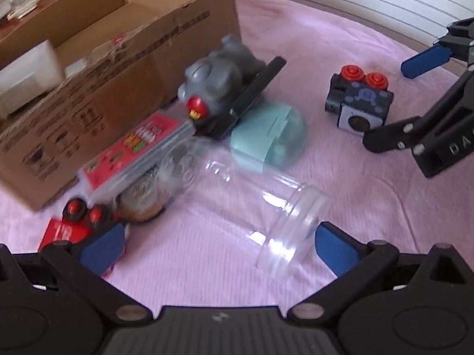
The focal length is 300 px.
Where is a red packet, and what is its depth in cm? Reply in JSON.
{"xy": [134, 145], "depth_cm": 21.1}
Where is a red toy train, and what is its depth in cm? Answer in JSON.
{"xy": [77, 225], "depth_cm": 17.0}
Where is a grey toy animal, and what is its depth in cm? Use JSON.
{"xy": [219, 80], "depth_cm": 19.7}
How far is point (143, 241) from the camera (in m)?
0.186
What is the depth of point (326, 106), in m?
0.212
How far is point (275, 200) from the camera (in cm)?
19.0
